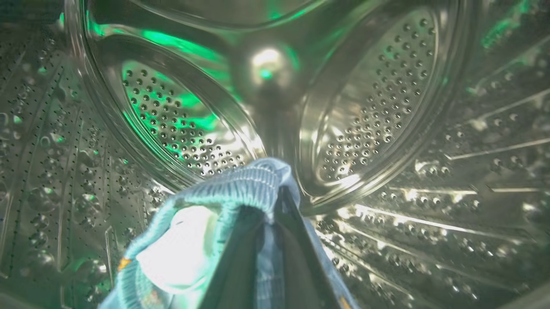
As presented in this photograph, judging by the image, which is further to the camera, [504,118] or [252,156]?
[252,156]

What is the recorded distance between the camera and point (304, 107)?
35.5 centimetres

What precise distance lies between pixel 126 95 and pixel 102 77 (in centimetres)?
3.7

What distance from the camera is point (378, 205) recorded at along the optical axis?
341mm

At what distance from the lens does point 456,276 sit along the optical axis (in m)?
0.220

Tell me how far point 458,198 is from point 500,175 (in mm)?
52

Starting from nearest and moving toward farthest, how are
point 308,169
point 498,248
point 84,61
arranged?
point 498,248
point 84,61
point 308,169

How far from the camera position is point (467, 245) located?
0.747ft

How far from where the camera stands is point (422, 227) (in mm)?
276

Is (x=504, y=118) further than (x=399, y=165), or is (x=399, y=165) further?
(x=399, y=165)

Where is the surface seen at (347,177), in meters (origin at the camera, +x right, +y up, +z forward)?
(0.134, -0.052, 0.386)

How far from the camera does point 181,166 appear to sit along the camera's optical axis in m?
0.382

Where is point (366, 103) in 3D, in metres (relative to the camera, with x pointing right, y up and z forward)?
(0.150, 0.074, 0.339)

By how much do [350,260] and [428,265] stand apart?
10.0cm

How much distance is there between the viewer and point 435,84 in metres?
0.292

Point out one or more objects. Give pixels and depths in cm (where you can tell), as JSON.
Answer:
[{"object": "perforated steel drum", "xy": [377, 107], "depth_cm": 33.4}, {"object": "light blue bear-print clothes", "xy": [245, 184]}]

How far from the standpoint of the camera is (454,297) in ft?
0.689

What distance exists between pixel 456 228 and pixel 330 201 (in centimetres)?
18.6
